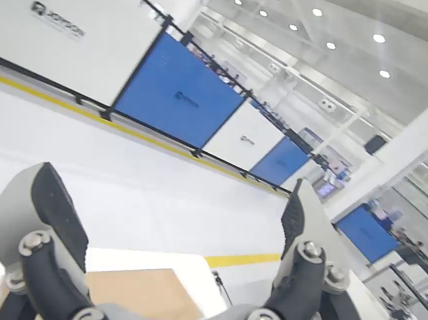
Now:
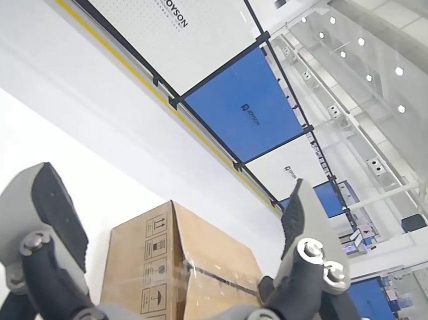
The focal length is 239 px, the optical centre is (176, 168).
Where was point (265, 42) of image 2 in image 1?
[171, 27]
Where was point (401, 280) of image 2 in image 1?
[383, 198]
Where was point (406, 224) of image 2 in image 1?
[369, 148]
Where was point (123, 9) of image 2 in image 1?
[12, 40]
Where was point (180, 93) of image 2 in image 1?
[109, 103]
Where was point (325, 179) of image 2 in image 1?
[283, 136]
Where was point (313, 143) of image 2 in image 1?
[263, 105]
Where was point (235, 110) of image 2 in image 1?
[171, 101]
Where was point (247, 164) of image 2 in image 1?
[204, 148]
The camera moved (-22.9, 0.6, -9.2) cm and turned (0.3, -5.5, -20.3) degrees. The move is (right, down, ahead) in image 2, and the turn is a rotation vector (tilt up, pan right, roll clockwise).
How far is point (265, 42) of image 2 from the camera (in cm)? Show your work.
Same point in image 1: (171, 27)
Lens distortion: small
Corrected for the turn = (171, 27) rotated by (-0.3, 5.5, 20.3) degrees = (243, 38)
Disparity in x = 243 − 265 = -22 px
Pixels from centre = 243 − 176 = 67 px
Depth = (focal length × move right − pixels from centre × move ahead) / disparity = (239 × (-22.9) − 67 × (-9.2)) / (-22) = (-5473.1 − (-616.4)) / (-22) = -4856.7 / (-22) = 220.8 cm
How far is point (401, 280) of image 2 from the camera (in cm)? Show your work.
Same point in image 1: (383, 198)
Lens distortion: too large to triangulate
Depth ≈ 489.7 cm
